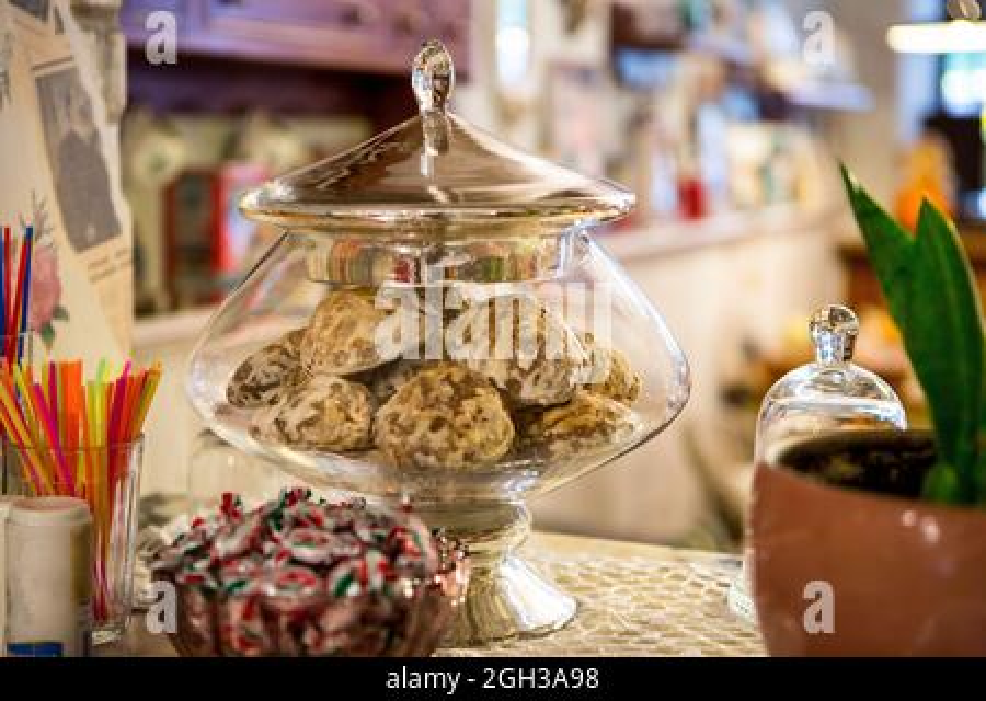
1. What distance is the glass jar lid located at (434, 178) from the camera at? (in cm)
The camera is 131.1 cm from the glass jar lid located at (434, 178).
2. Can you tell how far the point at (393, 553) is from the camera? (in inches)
Close to 46.6 in.
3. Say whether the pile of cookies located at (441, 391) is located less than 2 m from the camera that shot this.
Yep.
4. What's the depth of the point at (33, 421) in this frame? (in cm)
The depth is 131.6 cm.
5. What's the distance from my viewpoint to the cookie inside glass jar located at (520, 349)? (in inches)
I'd say 50.9 in.
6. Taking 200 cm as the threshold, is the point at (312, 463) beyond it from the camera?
Nope.
